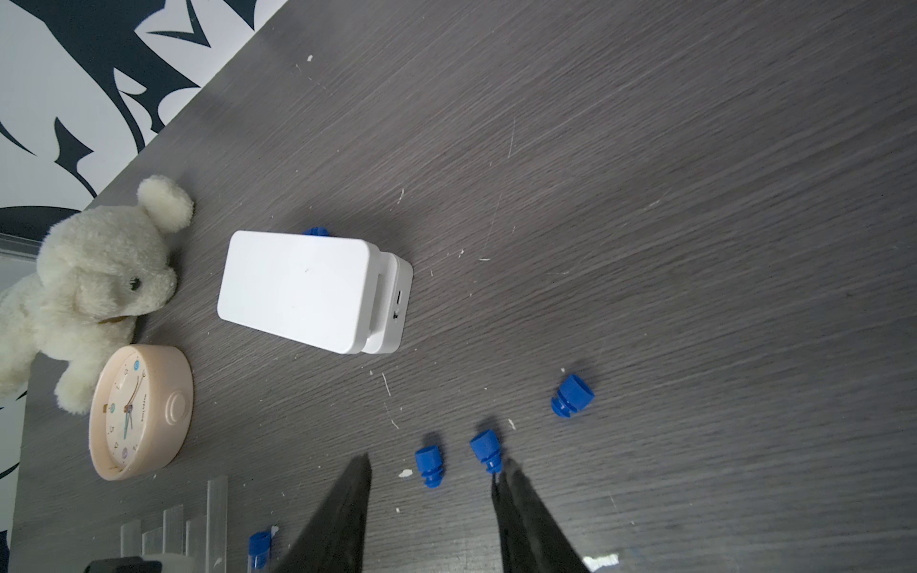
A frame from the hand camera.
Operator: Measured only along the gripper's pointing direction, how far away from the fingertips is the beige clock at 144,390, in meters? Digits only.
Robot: 0.177
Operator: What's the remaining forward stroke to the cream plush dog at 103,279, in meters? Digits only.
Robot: 0.217
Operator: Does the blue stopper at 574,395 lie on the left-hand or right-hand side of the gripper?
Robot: right
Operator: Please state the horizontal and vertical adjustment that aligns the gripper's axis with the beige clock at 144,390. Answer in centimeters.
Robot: left by 29.8 / down by 13.9
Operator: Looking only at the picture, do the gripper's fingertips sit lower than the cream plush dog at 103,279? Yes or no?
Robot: Yes.
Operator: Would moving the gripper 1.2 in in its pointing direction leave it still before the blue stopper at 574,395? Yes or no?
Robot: Yes.
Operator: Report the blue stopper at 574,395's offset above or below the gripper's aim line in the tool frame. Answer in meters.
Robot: down by 0.037
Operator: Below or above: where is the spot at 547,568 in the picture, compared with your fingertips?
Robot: Below.
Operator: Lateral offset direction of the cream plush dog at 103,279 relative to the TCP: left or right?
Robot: left
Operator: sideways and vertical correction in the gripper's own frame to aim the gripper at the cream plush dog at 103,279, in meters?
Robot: left by 0.333 / down by 0.043
